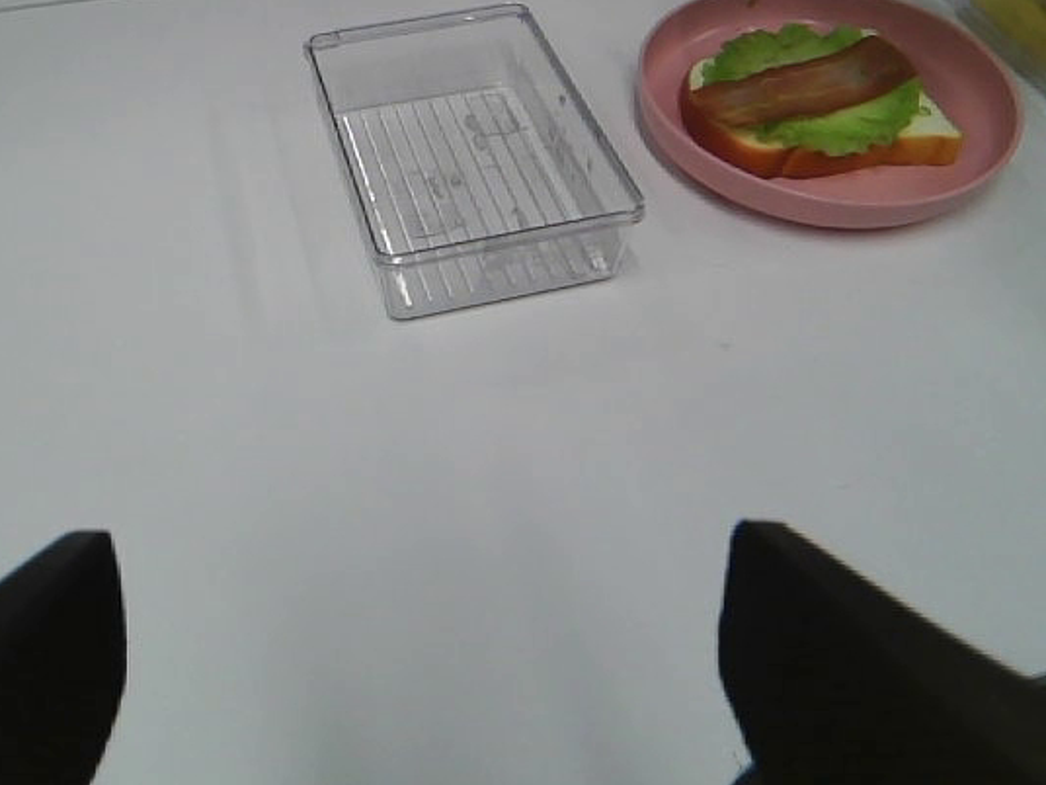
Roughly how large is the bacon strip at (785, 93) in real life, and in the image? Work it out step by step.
True span ≈ 12.2 cm
Endpoints: (709, 117), (905, 57)
Span in pixels = √((905 - 709)² + (117 - 57)²) = 205 px
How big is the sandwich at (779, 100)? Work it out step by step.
True span ≈ 13.9 cm
Endpoints: (680, 100), (933, 100)
Span in pixels = 933 - 680 = 253 px
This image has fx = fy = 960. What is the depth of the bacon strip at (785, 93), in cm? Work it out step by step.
Distance from the camera = focal length × true span / span in pixels = 960 × 12.2 / 205 = 57.1 cm
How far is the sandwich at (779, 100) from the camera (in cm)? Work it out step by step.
Distance from the camera = focal length × true span / span in pixels = 960 × 13.9 / 253 = 52.7 cm
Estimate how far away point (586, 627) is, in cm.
37.2
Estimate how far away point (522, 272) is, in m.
0.476
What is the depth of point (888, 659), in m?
0.085
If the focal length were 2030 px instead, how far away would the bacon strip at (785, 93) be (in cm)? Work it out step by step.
Distance from the camera = focal length × true span / span in pixels = 2030 × 12.2 / 205 = 120.8 cm
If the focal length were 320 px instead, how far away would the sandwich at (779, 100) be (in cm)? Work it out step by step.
Distance from the camera = focal length × true span / span in pixels = 320 × 13.9 / 253 = 17.6 cm
